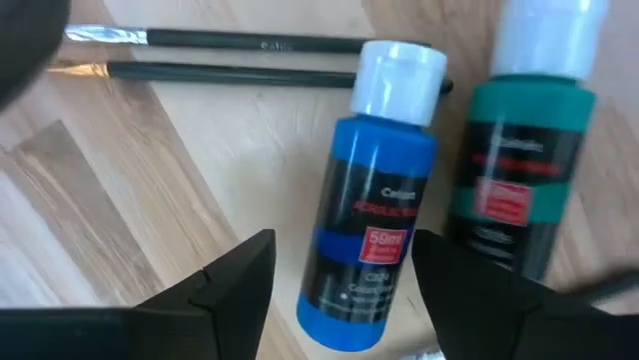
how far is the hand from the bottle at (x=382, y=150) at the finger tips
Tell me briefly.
The distance from the fingertips to the bottle at (x=382, y=150) is 1.3 inches.

